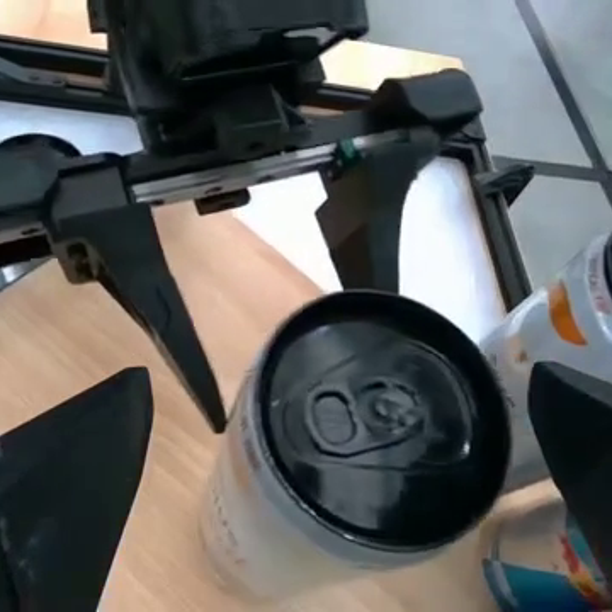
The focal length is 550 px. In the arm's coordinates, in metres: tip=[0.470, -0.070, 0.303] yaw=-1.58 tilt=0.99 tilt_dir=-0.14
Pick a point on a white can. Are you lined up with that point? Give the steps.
White can: pixel (361, 446)
Going straight down, the gripper lands at: (338, 399)
Error right in the image ≈ 0.004 m
Error up in the image ≈ -0.009 m
Image right, in the arm's axes = (cos(yaw), sin(yaw)) = (cos(-1.58), sin(-1.58)) = (-0.009, -1.000)
Image up, in the arm's axes = (-sin(yaw), cos(yaw)) = (1.000, -0.009)
Move = error right × image right + error up × image up = 0.004 × (-0.009, -1.000) + (-0.009) × (1.000, -0.009) = (-0.009, -0.004) m
Goal = tip + move = (0.470, -0.070) + (-0.009, -0.004) = (0.461, -0.074) m
Length of the move = √((-0.009)² + (-0.004)²) = 0.010 m
Lined up (within 0.02 m)? 0.010 < 0.02, so yes
